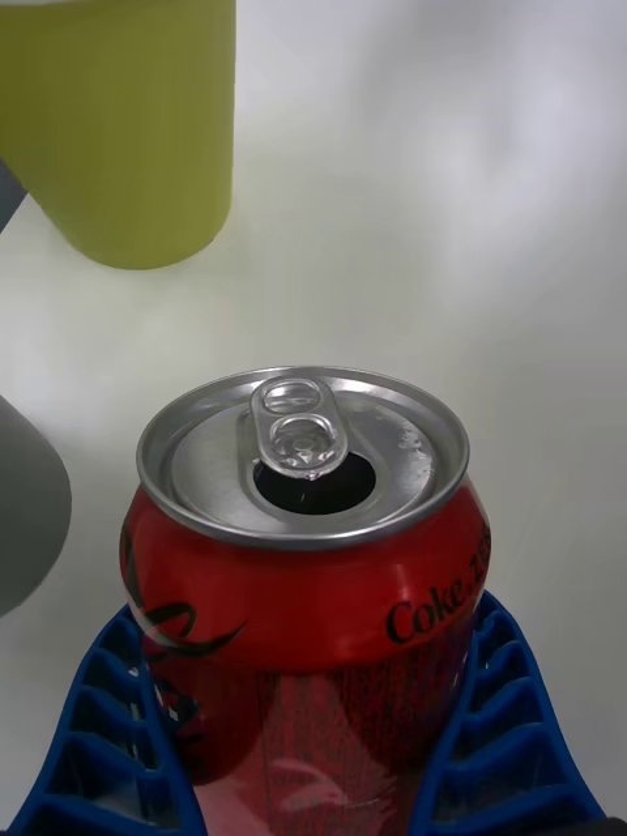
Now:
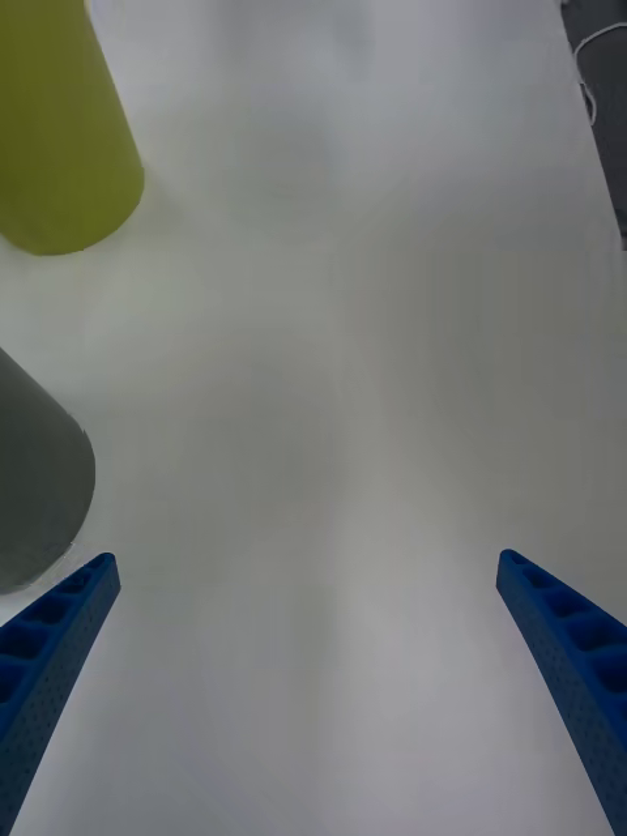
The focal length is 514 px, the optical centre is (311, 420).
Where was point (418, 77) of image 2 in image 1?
[546, 217]
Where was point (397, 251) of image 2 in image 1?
[458, 408]
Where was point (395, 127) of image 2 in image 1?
[504, 264]
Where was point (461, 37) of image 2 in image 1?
[605, 189]
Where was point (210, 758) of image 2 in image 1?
out of view
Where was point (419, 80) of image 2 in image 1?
[547, 220]
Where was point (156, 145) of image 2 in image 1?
[253, 180]
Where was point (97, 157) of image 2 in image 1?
[187, 197]
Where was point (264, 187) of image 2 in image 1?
[348, 277]
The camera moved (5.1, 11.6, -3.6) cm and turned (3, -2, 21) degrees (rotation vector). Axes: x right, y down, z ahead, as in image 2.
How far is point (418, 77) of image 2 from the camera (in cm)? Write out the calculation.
In image 1: (546, 217)
Lens distortion: small
With the camera's turn undone = (546, 217) rotated by (-3, 2, -21) degrees = (479, 172)
Parallax in y = 172 − 77 = 95 px
Pixels from centre = 172 − 420 = -248 px
Depth = (focal length × move down − pixels from centre × move ahead) / parallax = (514 × 11.6 − (-248) × (-3.6)) / 95 = (5962.4 − 892.8) / 95 = 5069.6 / 95 = 53.4 cm
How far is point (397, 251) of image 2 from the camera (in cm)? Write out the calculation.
In image 1: (458, 408)
Lens distortion: small
With the camera's turn undone = (458, 408) rotated by (-3, 2, -21) degrees = (467, 379)
Parallax in y = 379 − 251 = 128 px
Pixels from centre = 379 − 420 = -41 px
Depth = (focal length × move down − pixels from centre × move ahead) / parallax = (514 × 11.6 − (-41) × (-3.6)) / 128 = (5962.4 − 147.6) / 128 = 5814.8 / 128 = 45.4 cm
